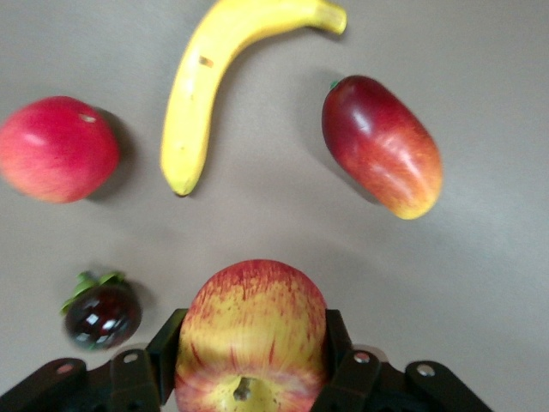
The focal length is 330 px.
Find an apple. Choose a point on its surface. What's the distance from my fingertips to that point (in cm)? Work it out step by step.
Where the fingertips would meet: at (256, 335), depth ≈ 16.4 cm
Apple: at (250, 355), depth ≈ 12.4 cm
Ahead = object depth − fingertip depth = 12.4 − 16.4 = -4.0 cm
Right of the fingertips ≈ 0.0 cm
Down from the fingertips ≈ -0.7 cm
Straight-line distance = √(ahead² + right² + down²) = √((-4.0)² + 0.0² + (-0.7)²) = 4.1 cm
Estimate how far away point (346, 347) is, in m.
0.12
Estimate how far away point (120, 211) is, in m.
0.30
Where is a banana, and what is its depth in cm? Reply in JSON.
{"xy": [233, 25], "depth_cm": 23.6}
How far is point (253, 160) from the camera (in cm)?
29.1
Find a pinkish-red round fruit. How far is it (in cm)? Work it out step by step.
Pixel: (60, 152)
Opposite edges: (59, 96), (59, 202)
Apparent size = 202 − 96 = 106 px
Actual size ≈ 7.7 cm
Depth = focal length × actual size / apparent size = 330 × 7.7 / 106 = 24.0 cm
